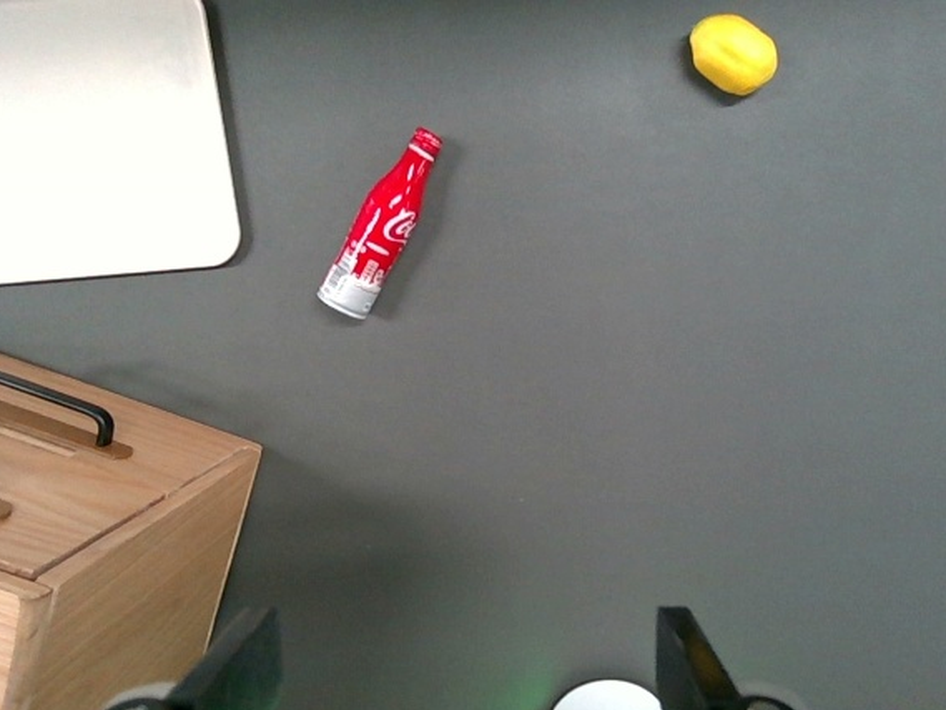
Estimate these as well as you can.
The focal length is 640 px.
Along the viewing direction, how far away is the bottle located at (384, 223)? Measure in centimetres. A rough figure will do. 59 centimetres.
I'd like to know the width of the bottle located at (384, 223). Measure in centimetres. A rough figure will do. 5 centimetres.
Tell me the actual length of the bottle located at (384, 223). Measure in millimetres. 187 millimetres.
